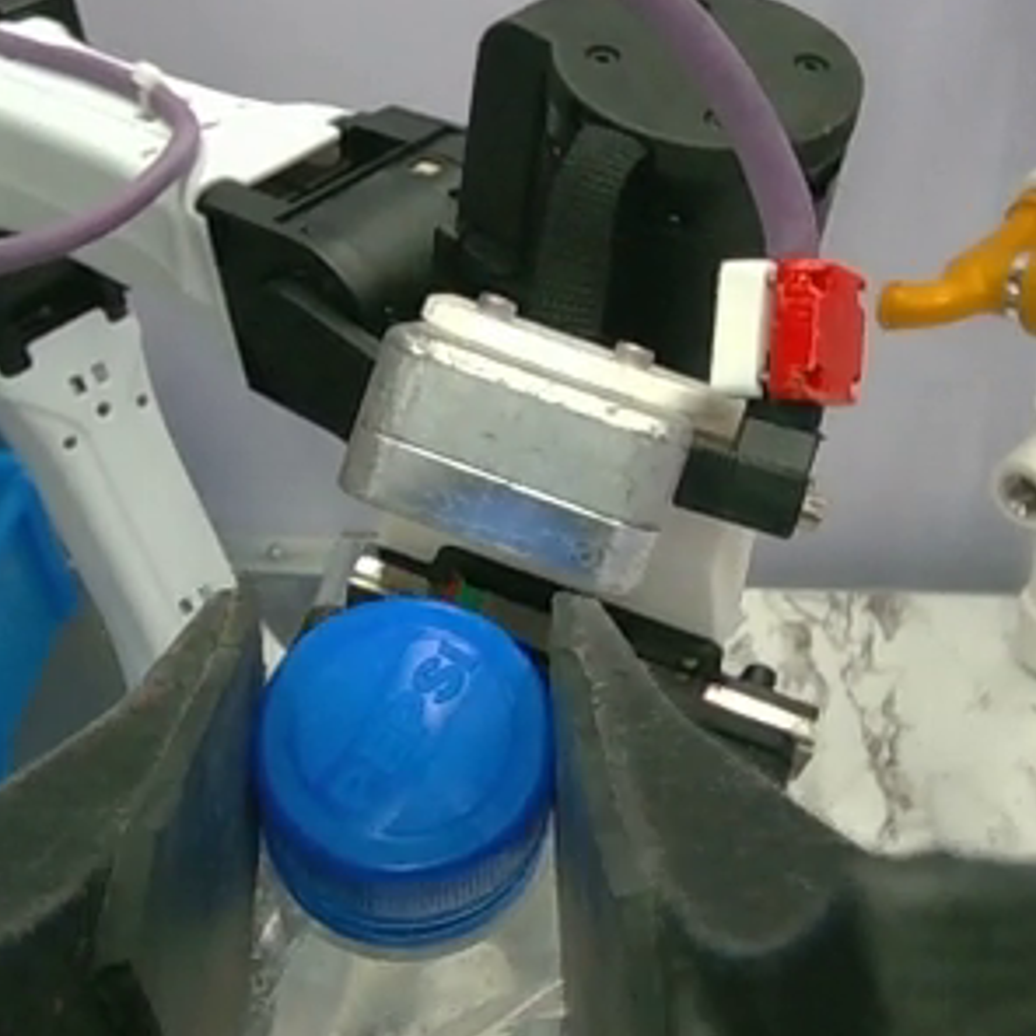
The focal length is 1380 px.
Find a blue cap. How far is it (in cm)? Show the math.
Pixel: (404, 768)
Edges: (404, 600), (404, 946)
Span in pixels = 946 - 600 = 346 px
Actual span ≈ 3.2 cm
Depth = focal length * actual span / span in pixels = 1380 * 3.2 / 346 = 12.8 cm
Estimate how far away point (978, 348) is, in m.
0.765
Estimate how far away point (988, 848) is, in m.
0.077
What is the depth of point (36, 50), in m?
0.431
